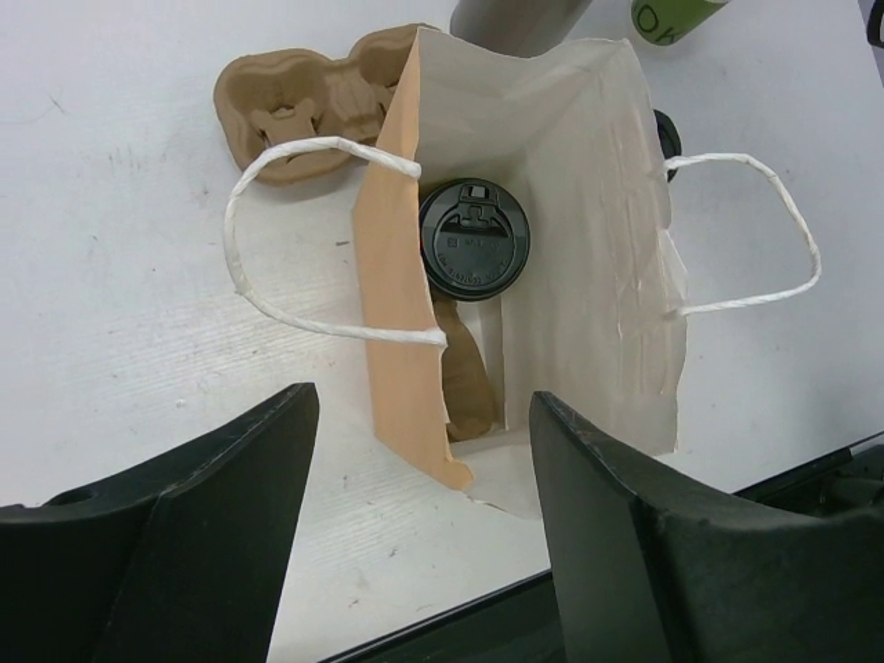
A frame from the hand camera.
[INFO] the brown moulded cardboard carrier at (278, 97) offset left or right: 0.139 metres to the left
